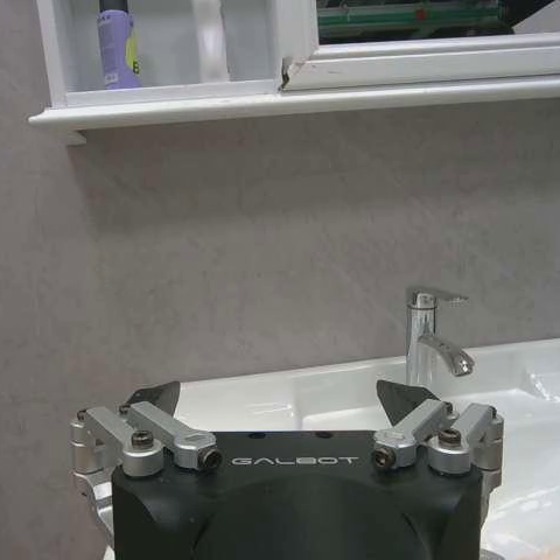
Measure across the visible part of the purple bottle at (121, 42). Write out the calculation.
Actual size ≈ 4.0 cm
Edge pixels: (100, 46), (134, 41)
Size in pixels = √((134 - 100)² + (46 - 41)²) = 34 px
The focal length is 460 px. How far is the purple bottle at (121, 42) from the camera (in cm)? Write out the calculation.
Distance = focal length · actual size / size in pixels = 460 · 4.0 / 34 = 54.1 cm
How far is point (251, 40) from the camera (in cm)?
64.4
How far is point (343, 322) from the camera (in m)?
0.71
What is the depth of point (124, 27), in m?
0.55
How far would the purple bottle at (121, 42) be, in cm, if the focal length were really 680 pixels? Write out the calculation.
Distance = focal length · actual size / size in pixels = 680 · 4.0 / 34 = 80.0 cm
